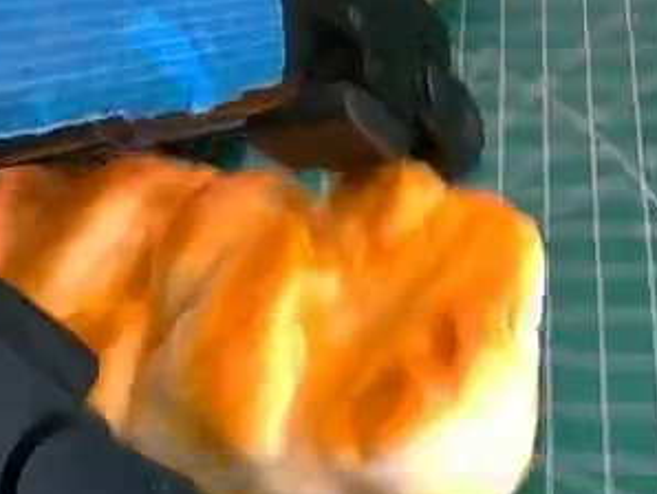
Which of these two is further from the camera: the spot at pixel [329, 120], the spot at pixel [620, 186]?
[1] the spot at pixel [329, 120]
[2] the spot at pixel [620, 186]
Answer: 2
From this vantage point, how far off is the spot at pixel [479, 398]?
[1] 11.2 centimetres
[2] 5.8 centimetres
[3] 3.0 centimetres
Answer: 1
Work out how far the spot at pixel [155, 336] is from the camera's viewpoint.
[1] 7.4 centimetres
[2] 12.0 centimetres
Answer: 2
